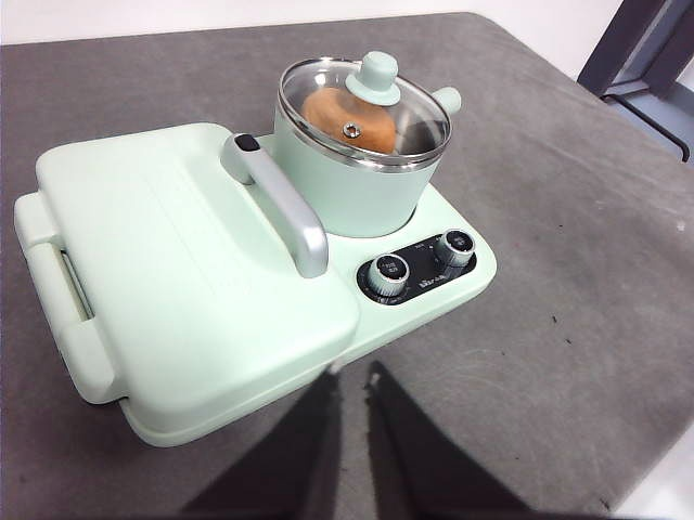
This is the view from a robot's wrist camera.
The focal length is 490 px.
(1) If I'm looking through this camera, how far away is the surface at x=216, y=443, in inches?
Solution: It's about 14.3 in away.
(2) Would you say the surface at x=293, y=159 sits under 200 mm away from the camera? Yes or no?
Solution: no
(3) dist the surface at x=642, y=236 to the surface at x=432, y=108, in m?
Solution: Looks like 0.406 m.
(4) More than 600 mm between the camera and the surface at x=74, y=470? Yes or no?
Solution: no
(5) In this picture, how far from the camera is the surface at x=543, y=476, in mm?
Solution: Roughly 405 mm from the viewpoint.
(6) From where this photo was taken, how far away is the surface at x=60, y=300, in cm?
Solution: Approximately 33.0 cm.
